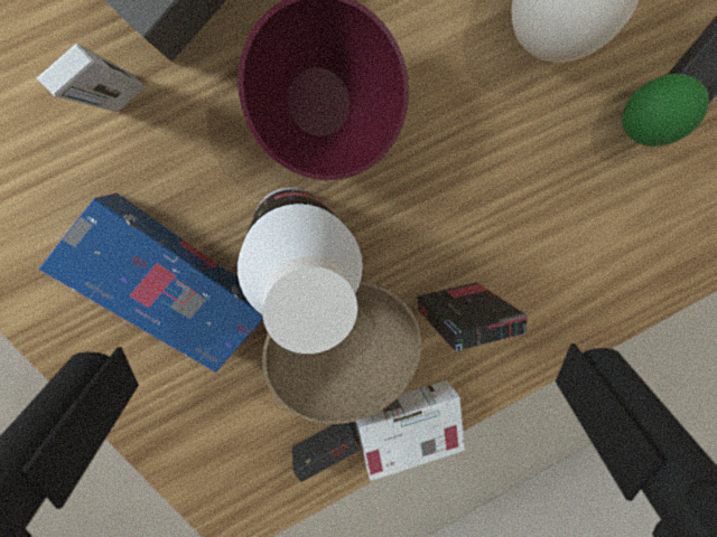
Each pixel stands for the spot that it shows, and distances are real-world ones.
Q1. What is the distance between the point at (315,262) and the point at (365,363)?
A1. ~187 mm

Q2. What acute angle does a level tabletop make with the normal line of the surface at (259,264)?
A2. ~25°

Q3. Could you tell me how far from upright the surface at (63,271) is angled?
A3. ~90°

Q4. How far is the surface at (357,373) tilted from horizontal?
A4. ~53°

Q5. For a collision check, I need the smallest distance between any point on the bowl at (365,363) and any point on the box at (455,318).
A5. ~14 mm

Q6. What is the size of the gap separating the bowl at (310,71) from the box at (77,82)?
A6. ~55 mm

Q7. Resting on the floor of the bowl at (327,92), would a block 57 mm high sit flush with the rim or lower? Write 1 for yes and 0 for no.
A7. 0

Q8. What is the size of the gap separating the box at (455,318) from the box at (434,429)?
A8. ~72 mm

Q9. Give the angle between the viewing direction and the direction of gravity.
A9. ~21°

